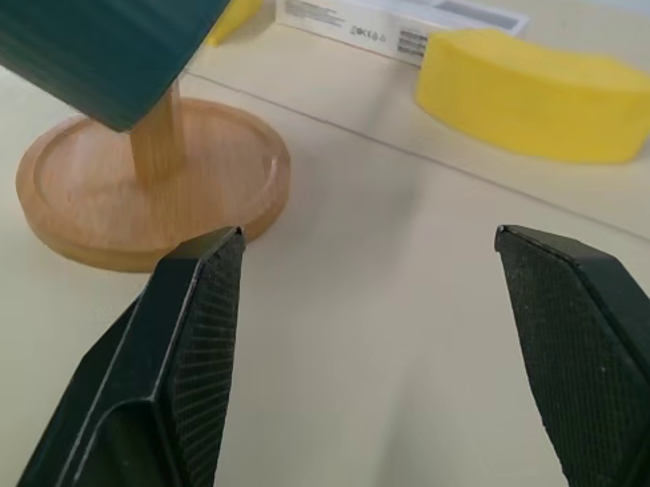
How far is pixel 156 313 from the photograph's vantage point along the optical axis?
67 mm

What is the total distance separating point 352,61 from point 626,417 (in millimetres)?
360

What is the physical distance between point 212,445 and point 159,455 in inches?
0.54

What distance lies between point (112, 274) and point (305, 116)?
6.31 inches

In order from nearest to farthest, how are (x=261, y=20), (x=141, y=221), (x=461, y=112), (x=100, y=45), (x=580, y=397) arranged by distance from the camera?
(x=580, y=397) < (x=100, y=45) < (x=141, y=221) < (x=461, y=112) < (x=261, y=20)

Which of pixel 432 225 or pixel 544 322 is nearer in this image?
pixel 544 322

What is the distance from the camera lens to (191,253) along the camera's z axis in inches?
3.07

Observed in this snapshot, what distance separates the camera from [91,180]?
240mm

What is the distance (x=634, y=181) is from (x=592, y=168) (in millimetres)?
23

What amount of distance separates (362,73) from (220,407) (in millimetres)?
331

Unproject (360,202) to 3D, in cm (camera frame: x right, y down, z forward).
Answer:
(1.7, -2.0, 25.6)

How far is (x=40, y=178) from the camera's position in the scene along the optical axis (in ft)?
0.786

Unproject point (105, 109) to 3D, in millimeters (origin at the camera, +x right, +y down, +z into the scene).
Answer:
(-64, -39, 151)

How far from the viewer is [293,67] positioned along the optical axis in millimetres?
372

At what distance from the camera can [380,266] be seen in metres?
0.221

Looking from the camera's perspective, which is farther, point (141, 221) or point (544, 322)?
point (141, 221)

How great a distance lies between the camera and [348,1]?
0.383 metres

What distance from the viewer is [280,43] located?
401mm

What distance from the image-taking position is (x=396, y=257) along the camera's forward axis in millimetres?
227

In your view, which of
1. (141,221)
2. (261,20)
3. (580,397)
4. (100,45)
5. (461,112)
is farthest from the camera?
(261,20)

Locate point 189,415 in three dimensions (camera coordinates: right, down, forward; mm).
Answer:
(-17, 21, 65)

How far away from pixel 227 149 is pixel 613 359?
8.93 inches

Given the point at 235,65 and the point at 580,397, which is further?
the point at 235,65
